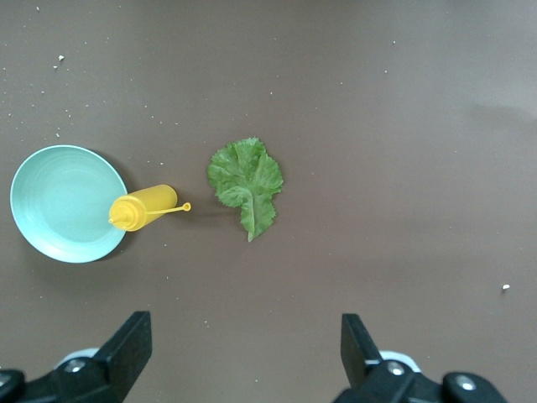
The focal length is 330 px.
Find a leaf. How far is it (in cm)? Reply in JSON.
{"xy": [245, 176], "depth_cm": 53.7}
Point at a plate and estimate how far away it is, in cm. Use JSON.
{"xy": [65, 188], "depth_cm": 54.9}
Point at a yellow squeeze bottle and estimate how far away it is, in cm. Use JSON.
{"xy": [137, 209], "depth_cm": 40.8}
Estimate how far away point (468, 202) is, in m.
0.550
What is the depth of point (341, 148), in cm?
53.7
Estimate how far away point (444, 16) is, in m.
0.502
